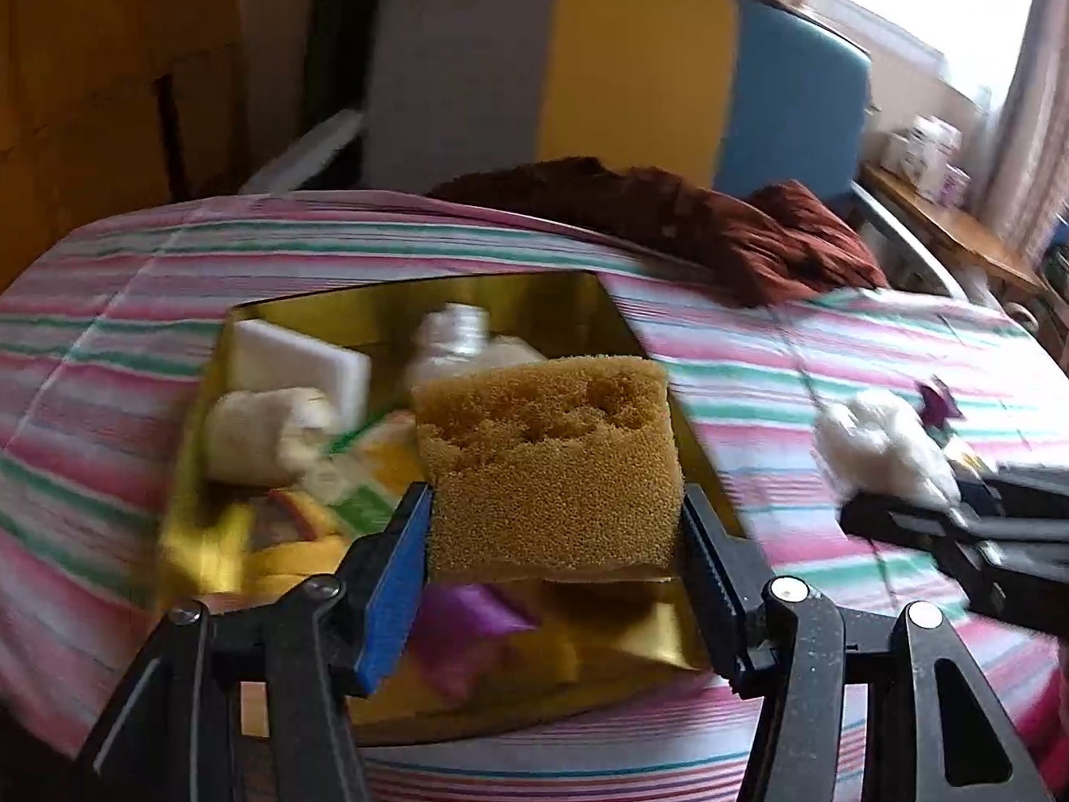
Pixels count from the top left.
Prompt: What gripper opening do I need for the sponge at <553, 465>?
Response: 6.0 centimeters.

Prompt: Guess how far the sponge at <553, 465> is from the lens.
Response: 11.6 centimeters.

